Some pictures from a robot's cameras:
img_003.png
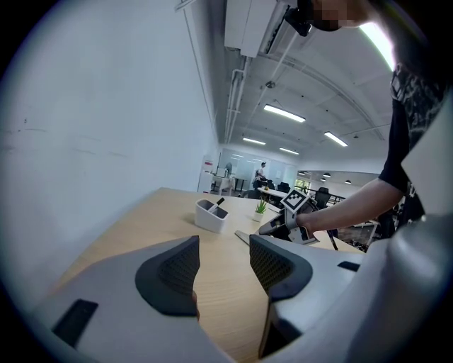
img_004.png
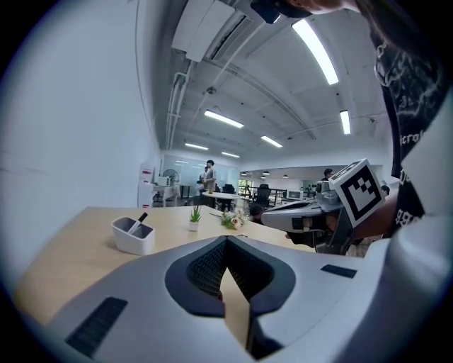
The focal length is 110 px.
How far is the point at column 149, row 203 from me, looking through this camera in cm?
211.3 centimeters
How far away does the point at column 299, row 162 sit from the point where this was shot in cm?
444.9 centimeters
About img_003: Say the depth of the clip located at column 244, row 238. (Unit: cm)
36.9 centimeters
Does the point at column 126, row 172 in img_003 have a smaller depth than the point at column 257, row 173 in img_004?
Yes
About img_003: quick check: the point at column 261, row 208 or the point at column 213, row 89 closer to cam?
The point at column 261, row 208
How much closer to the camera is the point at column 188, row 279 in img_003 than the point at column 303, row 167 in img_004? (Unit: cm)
428.7 centimeters
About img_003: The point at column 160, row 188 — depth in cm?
77.0 centimeters
